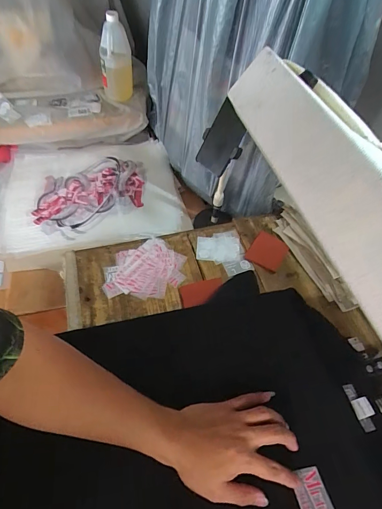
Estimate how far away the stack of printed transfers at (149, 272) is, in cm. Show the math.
Edge pixels: (104, 275), (185, 275)
True size ≈ 17.5 cm
Apparent size = 185 - 104 = 81 px
Focal length ≈ 330 px
Distance from the camera = focal length * true size / apparent size = 330 * 17.5 / 81 = 71.3 cm
